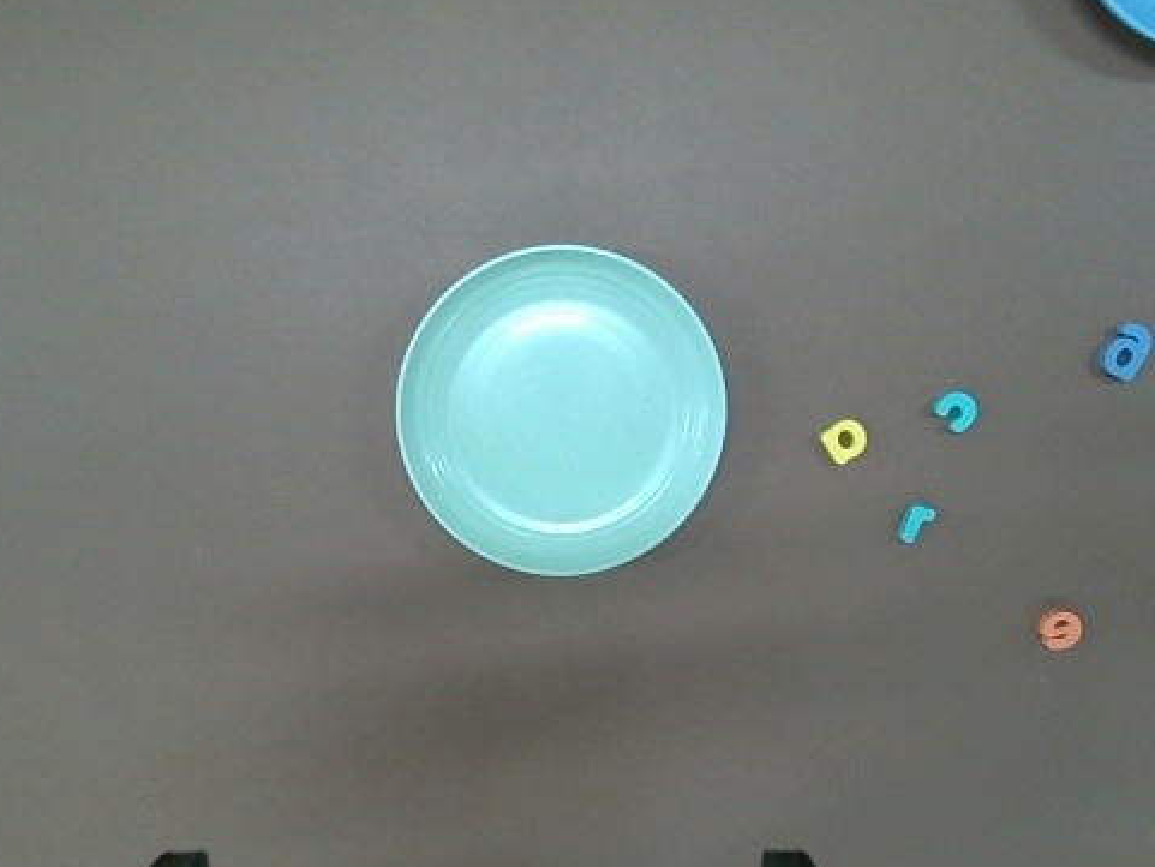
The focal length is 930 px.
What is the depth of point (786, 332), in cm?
57.3
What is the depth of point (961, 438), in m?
0.586
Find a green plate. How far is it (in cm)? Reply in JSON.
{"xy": [558, 390], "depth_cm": 57.2}
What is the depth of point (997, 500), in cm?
59.4
